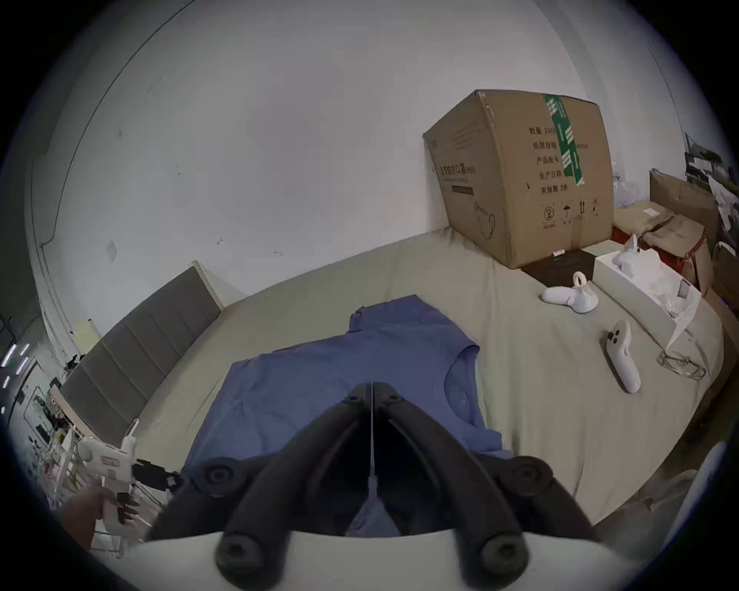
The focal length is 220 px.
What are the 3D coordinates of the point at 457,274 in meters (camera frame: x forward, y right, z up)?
(0.613, 0.261, 0.063)

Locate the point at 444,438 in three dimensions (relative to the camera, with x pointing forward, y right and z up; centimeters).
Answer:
(6.2, 2.6, -4.9)

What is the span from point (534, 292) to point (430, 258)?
411 millimetres

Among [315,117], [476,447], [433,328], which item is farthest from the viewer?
[315,117]

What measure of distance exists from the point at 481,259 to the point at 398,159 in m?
0.641

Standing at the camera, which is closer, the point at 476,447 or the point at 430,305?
the point at 476,447

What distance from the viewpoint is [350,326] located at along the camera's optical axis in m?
0.558

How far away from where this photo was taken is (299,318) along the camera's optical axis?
0.718 metres

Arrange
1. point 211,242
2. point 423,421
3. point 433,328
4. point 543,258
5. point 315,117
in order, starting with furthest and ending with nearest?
point 211,242, point 315,117, point 543,258, point 433,328, point 423,421

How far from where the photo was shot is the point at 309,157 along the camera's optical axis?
2.957ft

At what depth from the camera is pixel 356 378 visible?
38.4 cm

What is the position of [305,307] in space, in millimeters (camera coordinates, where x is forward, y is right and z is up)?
(781, -237, -42)

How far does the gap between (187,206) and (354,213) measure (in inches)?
41.65

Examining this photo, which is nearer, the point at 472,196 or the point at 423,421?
the point at 423,421

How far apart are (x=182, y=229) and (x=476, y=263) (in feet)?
5.326

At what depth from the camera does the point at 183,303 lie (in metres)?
0.955

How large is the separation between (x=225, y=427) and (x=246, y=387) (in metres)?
0.122

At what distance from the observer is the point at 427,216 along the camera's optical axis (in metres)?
1.050

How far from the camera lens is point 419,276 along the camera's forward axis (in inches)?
26.85

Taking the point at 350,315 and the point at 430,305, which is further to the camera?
the point at 350,315

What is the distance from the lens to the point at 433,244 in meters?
0.886

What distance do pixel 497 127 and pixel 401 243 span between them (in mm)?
713

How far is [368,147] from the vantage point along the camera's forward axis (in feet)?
2.908
